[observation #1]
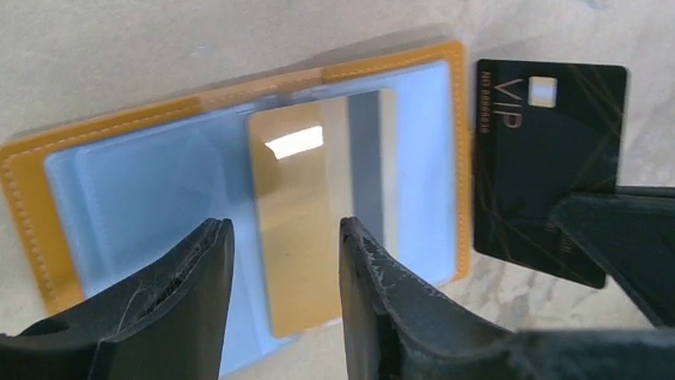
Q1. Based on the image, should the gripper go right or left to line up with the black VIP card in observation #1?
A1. right

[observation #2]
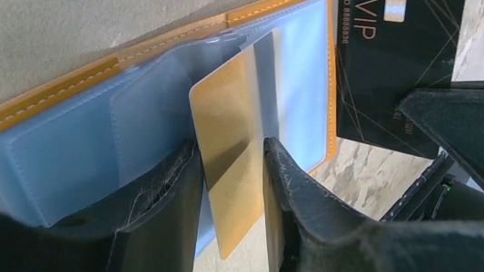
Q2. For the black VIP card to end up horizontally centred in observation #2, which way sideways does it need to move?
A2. left

